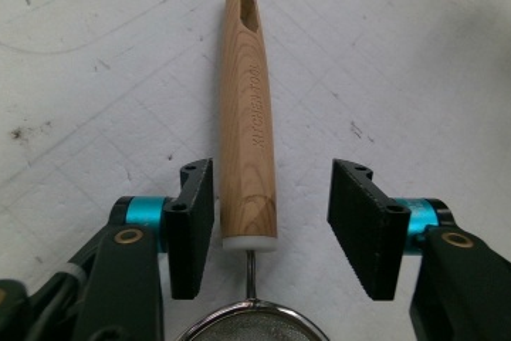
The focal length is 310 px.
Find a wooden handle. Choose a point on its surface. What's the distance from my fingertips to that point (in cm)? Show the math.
Where the fingertips would meet: at (269, 190), depth: about 11.4 cm
Wooden handle: at (247, 183), depth: about 10.7 cm
Forward = object depth - fingertip depth = 10.7 - 11.4 = -0.7 cm
Right of the fingertips: about -0.8 cm
Down from the fingertips: about -0.3 cm
Straight-line distance = sqrt(forward^2 + right^2 + down^2) = sqrt((-0.7)^2 + (-0.8)^2 + (-0.3)^2) = 1.1 cm
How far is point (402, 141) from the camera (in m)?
0.168
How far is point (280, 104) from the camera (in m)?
0.149
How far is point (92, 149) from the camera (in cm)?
11.5
